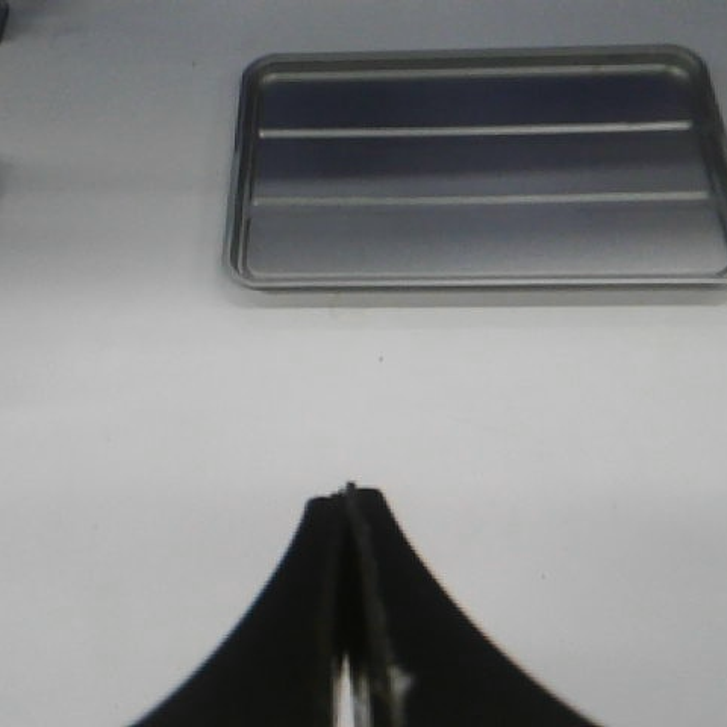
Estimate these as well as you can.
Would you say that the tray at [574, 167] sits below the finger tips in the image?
no
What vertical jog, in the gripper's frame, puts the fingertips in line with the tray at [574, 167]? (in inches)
1.0 inches up
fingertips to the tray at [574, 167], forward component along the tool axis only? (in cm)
~27.2 centimeters
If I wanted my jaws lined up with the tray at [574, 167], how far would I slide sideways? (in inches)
4.4 inches to the right
